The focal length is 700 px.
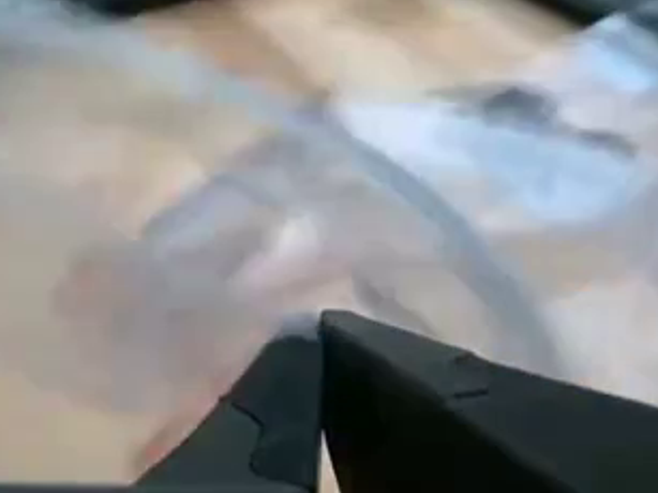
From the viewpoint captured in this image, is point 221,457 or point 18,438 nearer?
point 221,457

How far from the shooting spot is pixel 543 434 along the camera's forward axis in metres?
0.058

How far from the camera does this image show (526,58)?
1.411 feet

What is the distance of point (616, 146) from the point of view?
36.1 centimetres

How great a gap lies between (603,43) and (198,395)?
1.051ft

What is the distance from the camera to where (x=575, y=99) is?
1.280 ft

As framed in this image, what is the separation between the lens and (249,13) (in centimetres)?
47.9

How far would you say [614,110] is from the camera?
383 mm

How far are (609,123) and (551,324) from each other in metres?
0.144

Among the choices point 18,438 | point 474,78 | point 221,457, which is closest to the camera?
point 221,457

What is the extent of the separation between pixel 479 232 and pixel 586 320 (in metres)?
0.060

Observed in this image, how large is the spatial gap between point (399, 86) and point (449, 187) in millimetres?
96

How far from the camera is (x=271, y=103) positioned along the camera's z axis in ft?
1.296

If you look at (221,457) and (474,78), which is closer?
(221,457)

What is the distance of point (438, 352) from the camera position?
0.276 ft

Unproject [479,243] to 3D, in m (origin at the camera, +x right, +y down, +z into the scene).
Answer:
(0.065, -0.002, 0.315)

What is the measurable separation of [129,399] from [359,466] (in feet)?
0.599

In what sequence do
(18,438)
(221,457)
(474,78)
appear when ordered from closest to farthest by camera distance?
(221,457)
(18,438)
(474,78)

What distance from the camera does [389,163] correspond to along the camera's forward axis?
0.350m

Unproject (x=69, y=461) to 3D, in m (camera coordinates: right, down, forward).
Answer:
(-0.089, 0.074, 0.232)

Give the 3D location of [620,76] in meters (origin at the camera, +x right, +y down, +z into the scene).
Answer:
(0.161, -0.096, 0.404)

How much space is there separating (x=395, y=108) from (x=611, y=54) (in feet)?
0.436

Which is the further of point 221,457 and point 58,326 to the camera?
point 58,326
